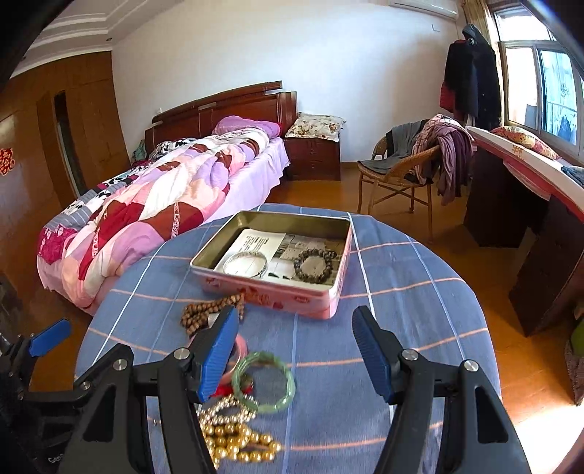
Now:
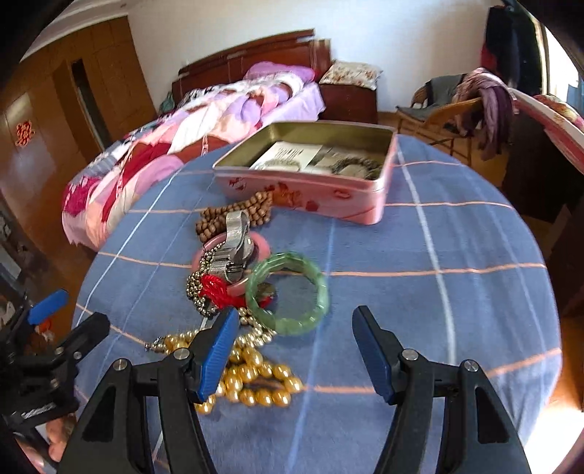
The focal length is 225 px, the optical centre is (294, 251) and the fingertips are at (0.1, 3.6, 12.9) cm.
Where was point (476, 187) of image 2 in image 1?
[424, 267]
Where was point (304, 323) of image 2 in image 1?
[278, 405]
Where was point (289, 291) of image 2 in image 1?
[265, 380]
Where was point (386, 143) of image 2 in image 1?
[343, 232]
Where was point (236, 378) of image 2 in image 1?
[234, 445]
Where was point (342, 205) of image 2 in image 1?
[302, 306]
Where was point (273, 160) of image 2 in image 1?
[243, 251]
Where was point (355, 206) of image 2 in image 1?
[313, 308]
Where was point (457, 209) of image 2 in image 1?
[405, 294]
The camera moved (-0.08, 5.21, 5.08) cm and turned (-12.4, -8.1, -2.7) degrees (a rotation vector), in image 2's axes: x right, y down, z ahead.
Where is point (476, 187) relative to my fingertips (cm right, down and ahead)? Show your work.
In image 1: (424, 267)
Lens distortion: too large to triangulate
Estimated depth: about 20.3 cm
Right of the camera: about 22.7 cm
Down from the camera: about -7.9 cm
Offset = (right, down, depth) - fingertips = (22.7, -7.9, 20.3) - (0.1, 3.6, 12.9) = (22.6, -11.5, 7.4) cm
Would closing now pinch that exact spot? no
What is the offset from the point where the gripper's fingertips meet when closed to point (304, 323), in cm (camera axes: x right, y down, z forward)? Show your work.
In image 1: (278, 405)
Lens distortion: too large to triangulate
Estimated depth: about 14.1 cm
Right of the camera: about 0.7 cm
Down from the camera: about 4.7 cm
Offset = (right, down, depth) - fingertips = (0.7, 4.7, 14.1) - (0.1, 3.6, 12.9) = (0.6, 1.1, 1.2) cm
Would closing now pinch that exact spot? maybe
